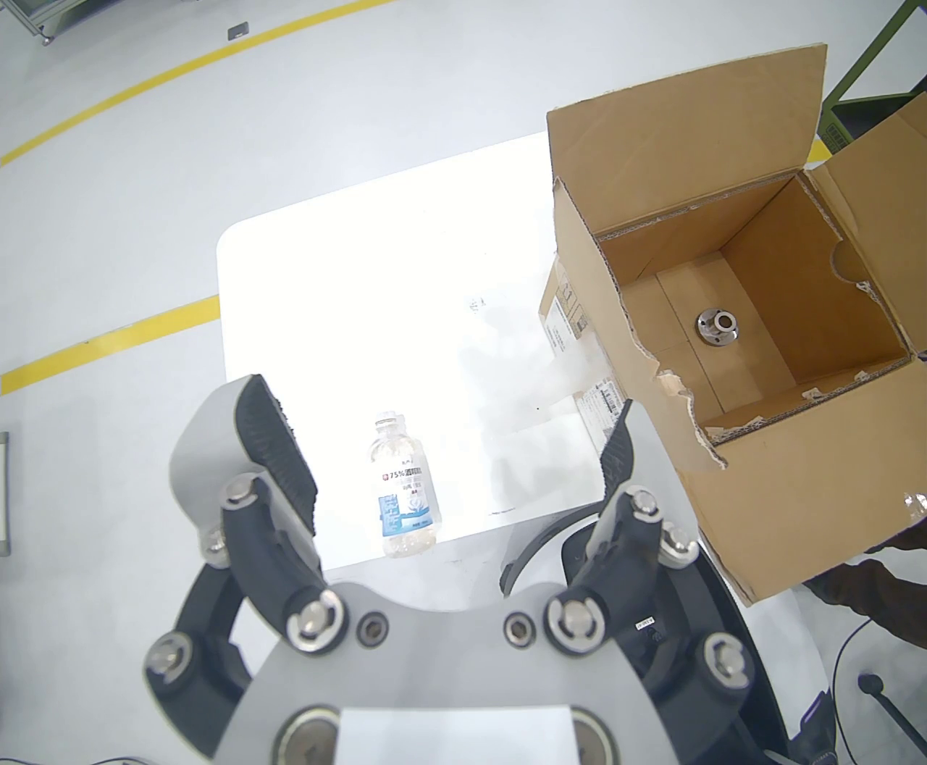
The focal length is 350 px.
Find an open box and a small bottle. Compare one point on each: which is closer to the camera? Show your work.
Open box: at (789, 479), depth ≈ 24.8 cm
Small bottle: at (407, 493), depth ≈ 42.3 cm
Comparison: 24.8 < 42.3
Closer to the camera: open box
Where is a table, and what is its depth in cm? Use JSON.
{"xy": [349, 290], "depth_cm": 49.7}
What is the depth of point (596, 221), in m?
0.340
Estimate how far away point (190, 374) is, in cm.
52.6
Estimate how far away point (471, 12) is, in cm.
66.0
